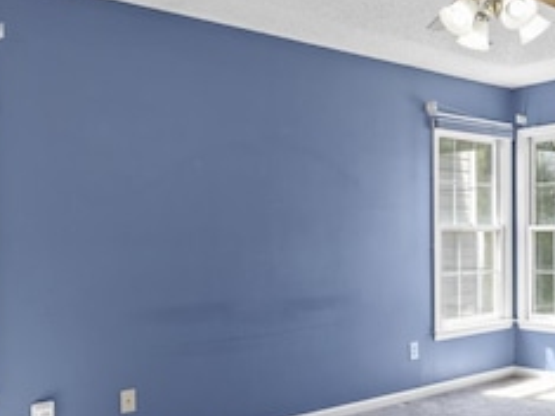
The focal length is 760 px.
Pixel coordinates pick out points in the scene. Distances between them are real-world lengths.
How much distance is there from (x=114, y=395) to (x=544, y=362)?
331cm

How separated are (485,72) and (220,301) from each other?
264 cm

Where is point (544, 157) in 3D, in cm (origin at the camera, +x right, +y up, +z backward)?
(215, 41, -582)

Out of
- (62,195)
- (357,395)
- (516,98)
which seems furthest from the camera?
(516,98)

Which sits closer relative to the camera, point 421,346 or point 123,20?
point 123,20

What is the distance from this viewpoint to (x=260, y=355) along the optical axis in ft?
15.1

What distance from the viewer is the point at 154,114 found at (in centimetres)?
427

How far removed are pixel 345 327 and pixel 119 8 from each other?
2.33 m

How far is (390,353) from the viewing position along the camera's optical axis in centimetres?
519

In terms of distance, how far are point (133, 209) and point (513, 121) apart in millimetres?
3277

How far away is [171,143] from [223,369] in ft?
4.29

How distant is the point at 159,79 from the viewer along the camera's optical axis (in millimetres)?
4298

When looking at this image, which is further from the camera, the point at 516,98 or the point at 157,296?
the point at 516,98

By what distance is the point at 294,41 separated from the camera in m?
4.82

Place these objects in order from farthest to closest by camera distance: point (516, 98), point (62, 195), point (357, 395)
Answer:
point (516, 98)
point (357, 395)
point (62, 195)

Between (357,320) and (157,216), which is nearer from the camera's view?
(157,216)

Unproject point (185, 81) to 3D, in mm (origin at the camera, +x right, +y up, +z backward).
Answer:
(-473, 693, -4388)

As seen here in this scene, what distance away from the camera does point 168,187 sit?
4.30 m

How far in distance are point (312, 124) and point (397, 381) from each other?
6.16 ft

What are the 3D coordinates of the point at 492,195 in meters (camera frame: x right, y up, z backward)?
(1.74, 0.11, -5.93)

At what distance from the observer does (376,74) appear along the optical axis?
5.19 metres

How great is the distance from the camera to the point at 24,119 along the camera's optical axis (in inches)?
153

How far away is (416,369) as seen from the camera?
532cm
